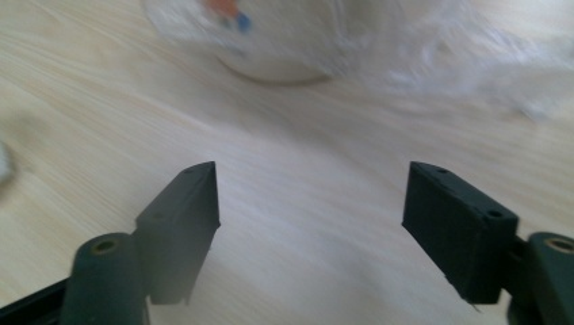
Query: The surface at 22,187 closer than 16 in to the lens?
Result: Yes
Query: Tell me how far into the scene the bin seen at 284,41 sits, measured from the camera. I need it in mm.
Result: 157 mm, roughly.
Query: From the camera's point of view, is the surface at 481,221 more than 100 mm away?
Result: No
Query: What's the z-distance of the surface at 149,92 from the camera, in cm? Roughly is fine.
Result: Roughly 21 cm from the viewpoint.
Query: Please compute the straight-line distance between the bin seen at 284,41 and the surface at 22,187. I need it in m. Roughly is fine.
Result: Somewhere around 0.18 m.
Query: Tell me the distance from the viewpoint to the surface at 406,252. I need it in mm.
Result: 144 mm from the camera.
